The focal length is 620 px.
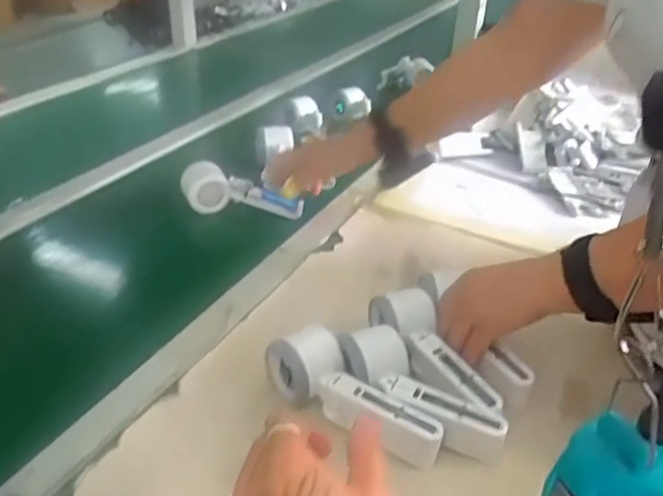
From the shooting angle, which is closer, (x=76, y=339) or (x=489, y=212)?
(x=489, y=212)

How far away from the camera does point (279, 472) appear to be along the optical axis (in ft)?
1.100

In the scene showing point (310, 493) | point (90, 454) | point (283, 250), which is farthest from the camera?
point (283, 250)

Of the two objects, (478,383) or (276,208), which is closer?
(478,383)

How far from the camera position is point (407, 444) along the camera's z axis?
509 millimetres

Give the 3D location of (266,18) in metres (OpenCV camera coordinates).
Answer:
(-0.189, -0.665, 1.801)

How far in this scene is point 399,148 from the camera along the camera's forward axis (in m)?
0.760

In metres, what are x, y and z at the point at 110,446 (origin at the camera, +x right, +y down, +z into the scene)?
(-0.177, 0.159, 0.498)

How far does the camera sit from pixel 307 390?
53.5cm

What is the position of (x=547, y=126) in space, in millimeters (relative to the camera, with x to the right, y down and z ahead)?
(342, -192, 985)

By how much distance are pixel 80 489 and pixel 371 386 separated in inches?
9.34

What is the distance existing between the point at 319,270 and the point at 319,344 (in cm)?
18.9

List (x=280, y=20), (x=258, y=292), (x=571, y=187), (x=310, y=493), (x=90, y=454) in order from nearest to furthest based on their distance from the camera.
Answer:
(x=310, y=493) → (x=90, y=454) → (x=258, y=292) → (x=571, y=187) → (x=280, y=20)

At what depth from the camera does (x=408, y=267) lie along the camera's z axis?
0.728 m

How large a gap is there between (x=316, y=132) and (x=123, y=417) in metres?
0.648

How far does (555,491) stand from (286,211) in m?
0.652

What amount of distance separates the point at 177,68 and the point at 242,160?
1.051m

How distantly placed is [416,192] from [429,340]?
37.7 centimetres

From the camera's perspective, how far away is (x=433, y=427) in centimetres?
48.8

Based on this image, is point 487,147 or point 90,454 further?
point 487,147

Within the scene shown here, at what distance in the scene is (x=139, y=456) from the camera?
1.614ft

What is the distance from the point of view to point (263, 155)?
3.007ft

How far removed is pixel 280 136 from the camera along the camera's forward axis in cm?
91.8
